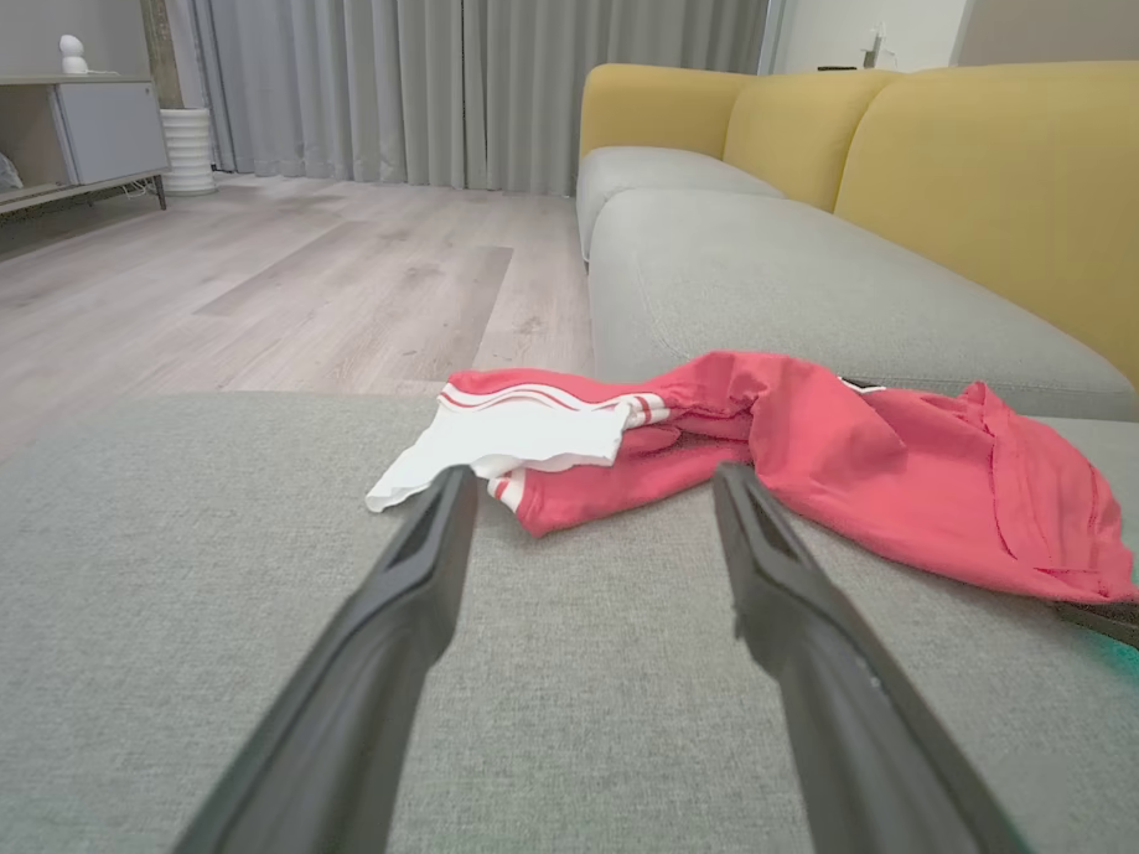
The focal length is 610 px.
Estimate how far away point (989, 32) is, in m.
1.436
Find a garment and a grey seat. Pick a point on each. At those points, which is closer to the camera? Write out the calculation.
Garment: pixel (923, 471), depth ~ 33.3 cm
Grey seat: pixel (725, 269), depth ~ 78.6 cm
Comparison: 33.3 < 78.6
Closer: garment
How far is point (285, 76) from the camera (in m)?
3.149
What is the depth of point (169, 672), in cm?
20.1
